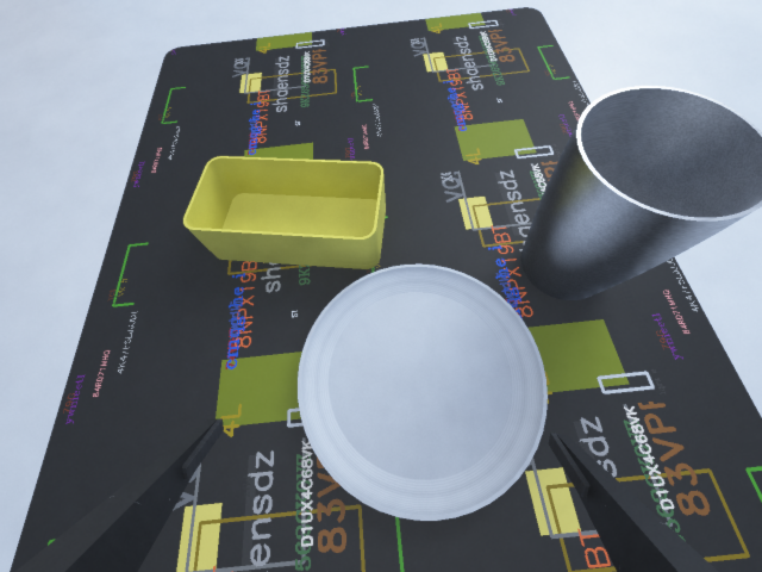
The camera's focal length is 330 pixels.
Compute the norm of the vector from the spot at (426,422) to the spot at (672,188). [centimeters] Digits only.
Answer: 17
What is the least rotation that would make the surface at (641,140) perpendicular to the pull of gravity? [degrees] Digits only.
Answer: 87
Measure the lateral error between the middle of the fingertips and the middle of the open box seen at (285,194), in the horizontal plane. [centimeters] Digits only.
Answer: 15
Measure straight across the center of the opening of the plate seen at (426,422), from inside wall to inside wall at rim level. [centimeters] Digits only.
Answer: 13
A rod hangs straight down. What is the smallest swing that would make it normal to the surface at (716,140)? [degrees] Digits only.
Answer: 88
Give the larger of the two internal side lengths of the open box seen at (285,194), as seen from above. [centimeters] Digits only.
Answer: 11
